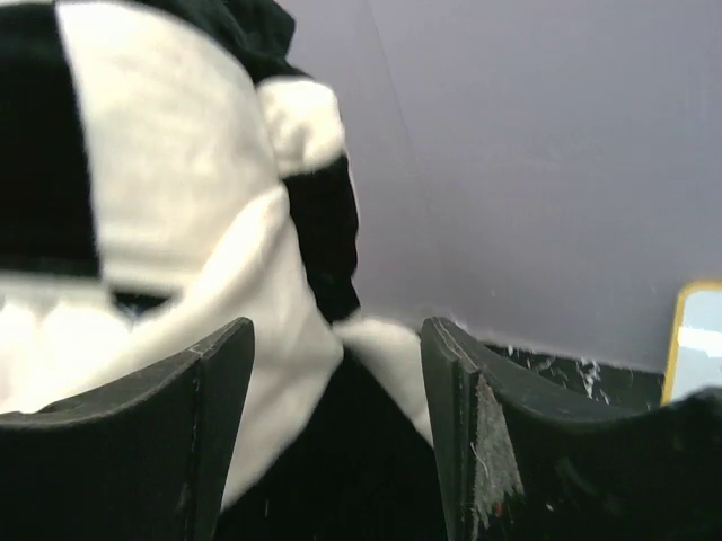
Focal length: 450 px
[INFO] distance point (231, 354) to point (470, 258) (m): 0.512
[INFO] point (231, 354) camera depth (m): 0.133
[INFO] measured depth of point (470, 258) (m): 0.607
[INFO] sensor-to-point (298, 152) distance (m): 0.231
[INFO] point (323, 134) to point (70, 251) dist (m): 0.128
